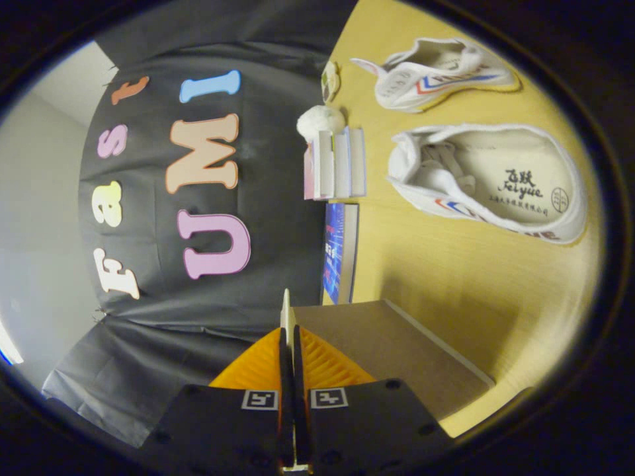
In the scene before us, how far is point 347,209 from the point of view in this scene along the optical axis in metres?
0.475

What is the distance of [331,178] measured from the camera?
0.443 m

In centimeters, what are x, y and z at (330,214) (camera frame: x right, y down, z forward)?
(3.6, -7.3, 58.4)

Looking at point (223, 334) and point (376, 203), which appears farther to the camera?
point (223, 334)

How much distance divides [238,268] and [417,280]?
29.47 inches

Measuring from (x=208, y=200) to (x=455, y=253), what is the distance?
0.836m

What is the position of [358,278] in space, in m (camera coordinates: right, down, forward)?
(0.093, 0.104, 0.477)

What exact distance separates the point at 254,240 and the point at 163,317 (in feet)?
2.289

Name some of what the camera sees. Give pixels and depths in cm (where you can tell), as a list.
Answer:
- box [391,350]
- white fluffy ball [320,120]: 47.1 cm
- blue book [339,255]: 50.1 cm
- pale wall [27,199]
- worktop [457,277]: 19.0 cm
- thin pale panel [286,311]

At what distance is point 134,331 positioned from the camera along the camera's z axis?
75.5cm

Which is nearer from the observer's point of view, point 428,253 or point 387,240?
point 428,253

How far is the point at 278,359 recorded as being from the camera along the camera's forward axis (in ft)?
0.318

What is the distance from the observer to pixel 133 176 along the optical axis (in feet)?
2.227

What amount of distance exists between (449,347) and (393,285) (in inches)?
6.62

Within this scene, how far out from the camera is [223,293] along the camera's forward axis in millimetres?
862

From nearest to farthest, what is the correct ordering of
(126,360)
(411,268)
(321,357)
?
(321,357)
(411,268)
(126,360)

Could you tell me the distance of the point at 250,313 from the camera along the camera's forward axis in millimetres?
897

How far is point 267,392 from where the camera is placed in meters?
0.059
